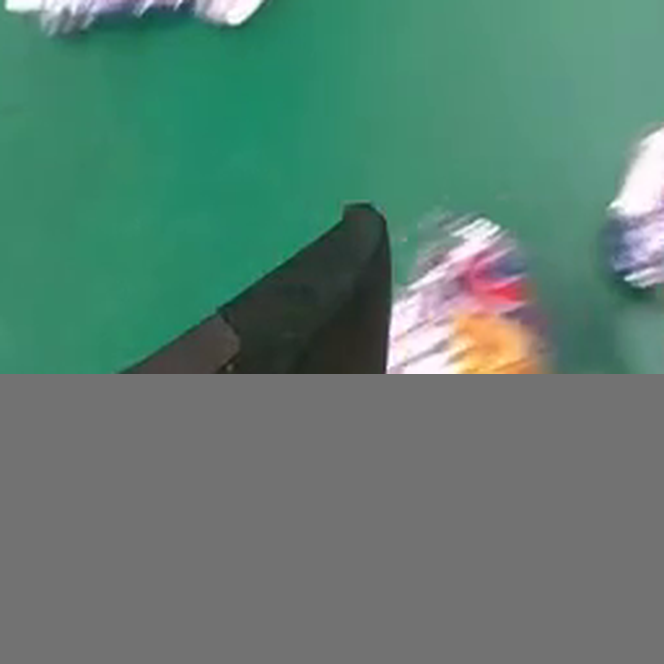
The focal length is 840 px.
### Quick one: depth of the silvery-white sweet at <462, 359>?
It's about 136 mm away.

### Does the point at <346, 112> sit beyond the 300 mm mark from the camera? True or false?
False

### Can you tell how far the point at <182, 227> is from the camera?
About 169 mm.

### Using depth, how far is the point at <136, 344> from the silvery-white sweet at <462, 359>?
Around 63 mm.

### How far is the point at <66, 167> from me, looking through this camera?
I'd estimate 179 mm.

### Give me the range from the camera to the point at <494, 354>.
That's 135 mm.

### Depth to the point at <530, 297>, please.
Somewhere near 151 mm.

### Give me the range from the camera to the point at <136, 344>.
I'd say 165 mm.

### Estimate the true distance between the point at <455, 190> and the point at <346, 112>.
~27 mm

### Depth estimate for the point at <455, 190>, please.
Estimated at 160 mm.

